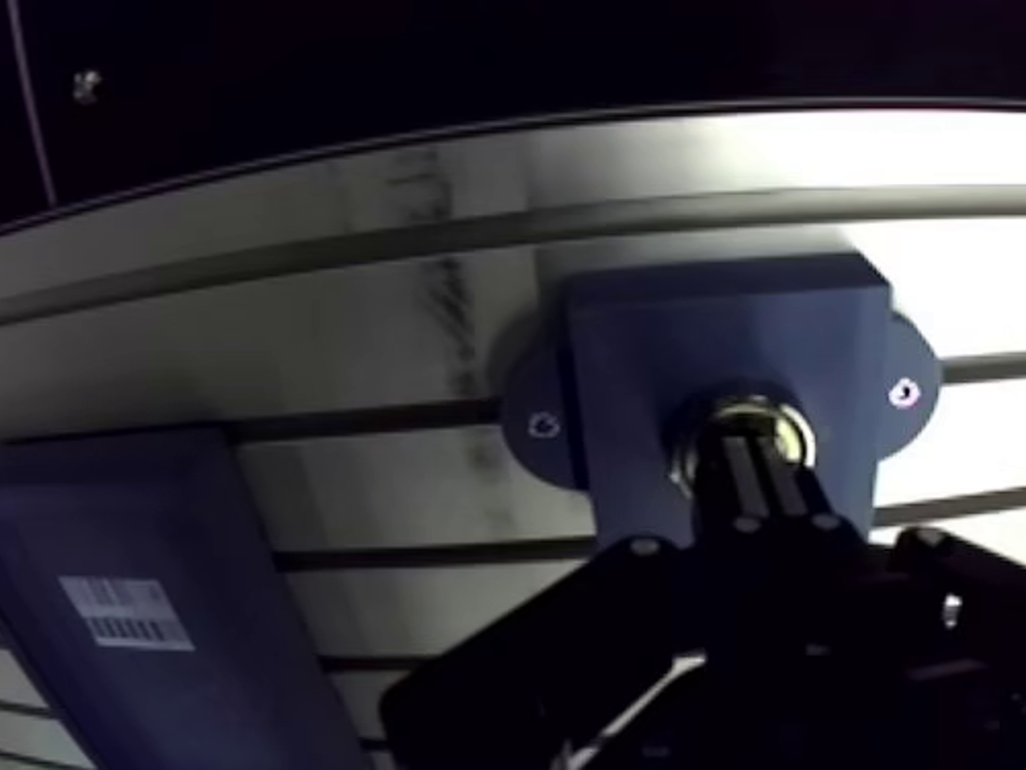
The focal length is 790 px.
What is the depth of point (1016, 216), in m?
0.188
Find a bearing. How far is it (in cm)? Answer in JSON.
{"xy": [740, 406], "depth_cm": 17.8}
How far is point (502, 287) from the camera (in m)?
0.196
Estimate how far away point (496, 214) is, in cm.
19.2
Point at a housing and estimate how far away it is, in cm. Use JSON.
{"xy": [648, 338], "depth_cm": 17.7}
